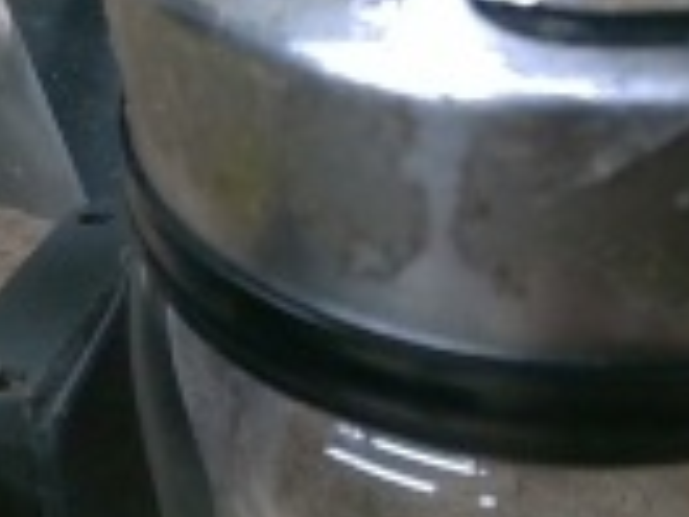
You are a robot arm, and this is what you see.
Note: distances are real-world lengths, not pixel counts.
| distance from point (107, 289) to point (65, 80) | 25.2 cm. |
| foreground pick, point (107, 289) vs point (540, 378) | Point (540, 378). |
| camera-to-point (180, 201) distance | 6.4 cm. |
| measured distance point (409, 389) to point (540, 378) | 0.7 cm. |
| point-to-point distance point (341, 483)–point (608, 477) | 1.5 cm. |
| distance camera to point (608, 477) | 6.3 cm. |
